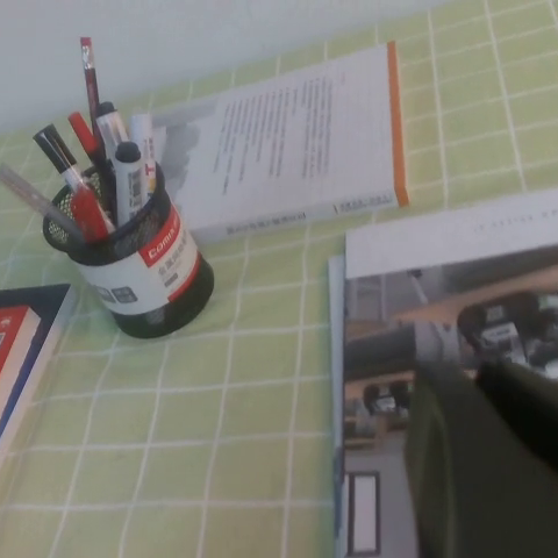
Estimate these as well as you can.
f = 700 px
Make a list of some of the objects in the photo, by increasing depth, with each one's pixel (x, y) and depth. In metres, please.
- marker pen: [128, 163], 0.422 m
- marker pen: [141, 129], 0.437 m
- red pencil: [86, 42], 0.466 m
- black mesh pen holder: [151, 276], 0.471 m
- marker pen: [113, 131], 0.471 m
- marker pen: [49, 141], 0.481 m
- white book: [320, 141], 0.562 m

